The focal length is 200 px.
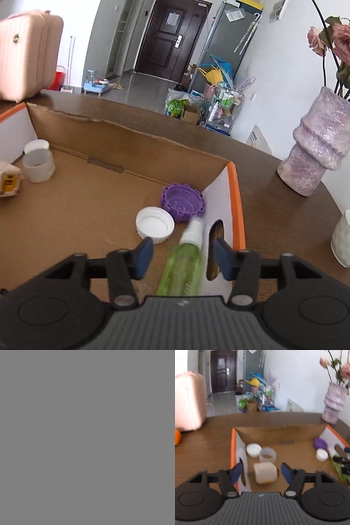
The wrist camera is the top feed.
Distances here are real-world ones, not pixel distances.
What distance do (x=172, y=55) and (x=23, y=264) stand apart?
454.5 cm

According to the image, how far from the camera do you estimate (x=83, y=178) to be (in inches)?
9.61

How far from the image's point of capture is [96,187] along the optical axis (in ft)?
0.784

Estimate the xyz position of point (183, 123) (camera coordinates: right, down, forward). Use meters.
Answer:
(0.020, -0.126, 0.478)

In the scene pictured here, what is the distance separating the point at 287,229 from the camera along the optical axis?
284 millimetres

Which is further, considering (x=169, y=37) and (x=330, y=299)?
(x=169, y=37)

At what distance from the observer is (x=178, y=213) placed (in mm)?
218

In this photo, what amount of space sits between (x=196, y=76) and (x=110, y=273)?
2900 millimetres

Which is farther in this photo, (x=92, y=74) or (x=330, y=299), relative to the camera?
(x=92, y=74)

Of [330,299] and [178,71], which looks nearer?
[330,299]

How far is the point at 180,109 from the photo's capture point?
2.275 metres

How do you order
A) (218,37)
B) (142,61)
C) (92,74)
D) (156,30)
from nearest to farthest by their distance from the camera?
1. (218,37)
2. (92,74)
3. (156,30)
4. (142,61)

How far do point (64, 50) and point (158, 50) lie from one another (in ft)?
7.634

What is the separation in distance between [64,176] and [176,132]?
256 millimetres

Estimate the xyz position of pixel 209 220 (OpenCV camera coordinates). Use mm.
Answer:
(38, 51, 217)

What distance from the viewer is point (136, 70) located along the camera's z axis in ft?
13.293

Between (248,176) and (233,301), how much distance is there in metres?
0.347

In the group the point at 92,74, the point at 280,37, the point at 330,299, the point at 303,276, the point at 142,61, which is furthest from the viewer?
the point at 142,61

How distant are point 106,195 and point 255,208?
0.743 feet

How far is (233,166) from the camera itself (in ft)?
0.774

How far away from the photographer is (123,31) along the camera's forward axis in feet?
9.242

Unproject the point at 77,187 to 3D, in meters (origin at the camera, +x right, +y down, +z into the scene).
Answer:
(-0.123, 0.013, 0.230)

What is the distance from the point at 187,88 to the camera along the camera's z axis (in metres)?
3.529
